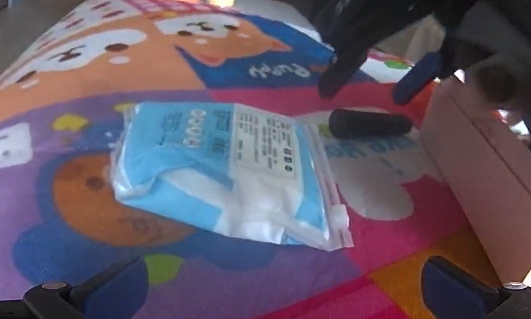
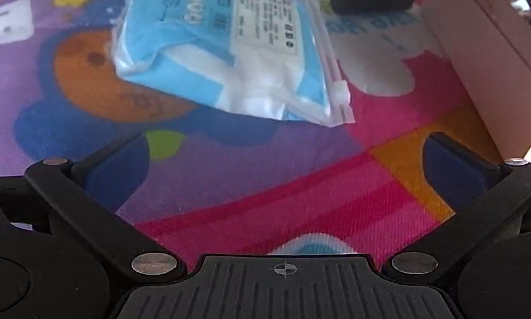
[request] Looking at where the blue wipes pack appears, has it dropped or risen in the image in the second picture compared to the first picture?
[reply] Risen.
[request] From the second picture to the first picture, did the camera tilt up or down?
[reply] Up.
